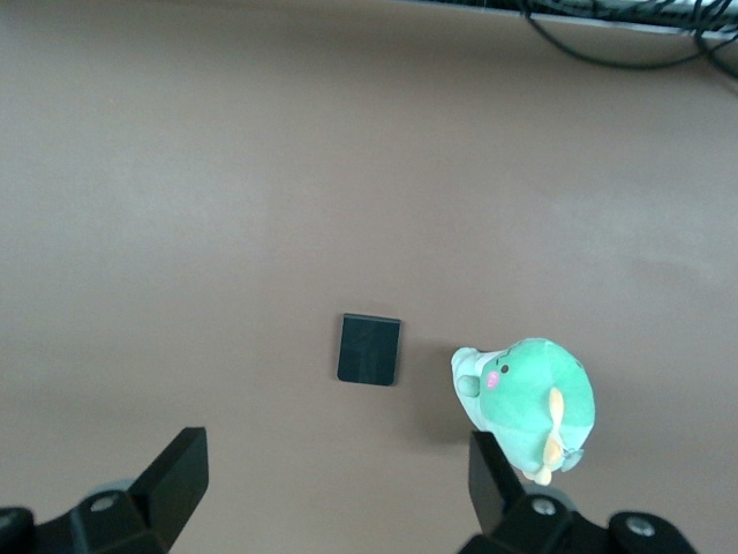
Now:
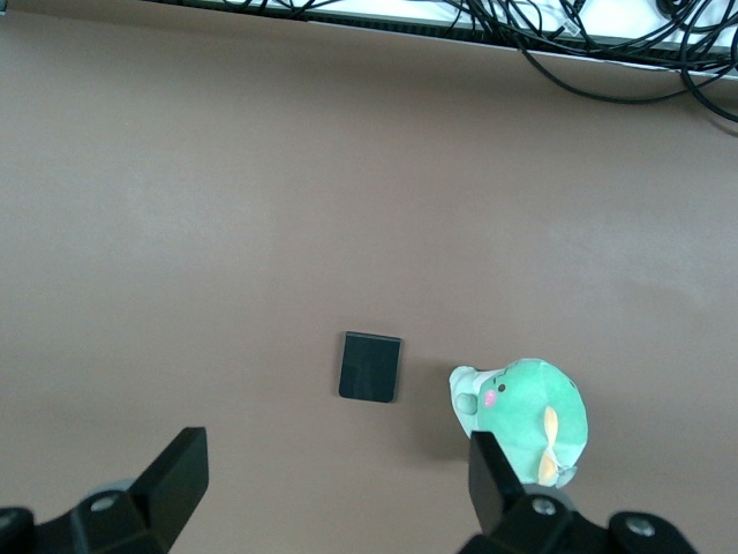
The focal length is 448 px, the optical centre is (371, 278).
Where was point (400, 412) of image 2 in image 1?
[401, 395]
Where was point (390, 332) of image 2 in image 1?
[390, 314]
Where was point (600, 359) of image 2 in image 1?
[607, 339]
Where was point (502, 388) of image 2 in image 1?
[505, 369]
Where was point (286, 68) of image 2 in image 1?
[277, 39]
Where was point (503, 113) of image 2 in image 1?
[505, 83]
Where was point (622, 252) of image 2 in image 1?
[630, 227]
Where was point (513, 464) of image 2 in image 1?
[516, 452]
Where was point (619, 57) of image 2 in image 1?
[629, 19]
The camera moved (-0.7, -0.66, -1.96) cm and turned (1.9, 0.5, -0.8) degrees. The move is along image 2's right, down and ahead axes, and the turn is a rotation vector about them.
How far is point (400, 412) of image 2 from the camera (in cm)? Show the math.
Match in image 1: (401, 395)
Lens distortion: small
With the camera's turn undone = (401, 395) rotated by (-1.9, -0.5, 0.8) degrees = (396, 411)
Shift in x = 396 - 400 = -4 px, too small to triangulate
Depth ≈ 58.5 cm
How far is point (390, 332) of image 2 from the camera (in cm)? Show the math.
Match in image 1: (390, 314)
Lens distortion: small
With the camera's turn undone = (390, 314) rotated by (-1.9, -0.5, 0.8) degrees = (386, 329)
Shift in x = 386 - 390 = -4 px, too small to triangulate
Depth ≈ 58.6 cm
